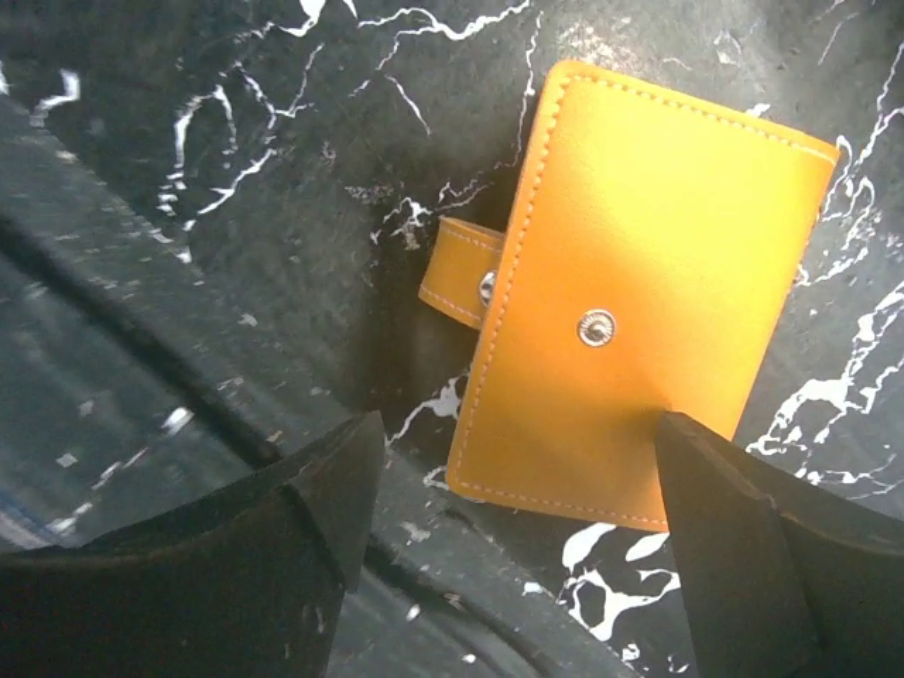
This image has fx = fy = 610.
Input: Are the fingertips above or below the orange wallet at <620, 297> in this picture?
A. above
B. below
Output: B
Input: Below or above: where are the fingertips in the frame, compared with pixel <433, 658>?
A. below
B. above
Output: B
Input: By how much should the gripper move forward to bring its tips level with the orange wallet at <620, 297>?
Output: 1.5 centimetres
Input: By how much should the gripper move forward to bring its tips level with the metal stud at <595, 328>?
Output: 1.1 centimetres
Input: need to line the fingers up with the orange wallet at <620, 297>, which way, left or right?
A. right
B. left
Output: A
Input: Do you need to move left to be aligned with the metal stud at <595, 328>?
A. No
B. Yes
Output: A
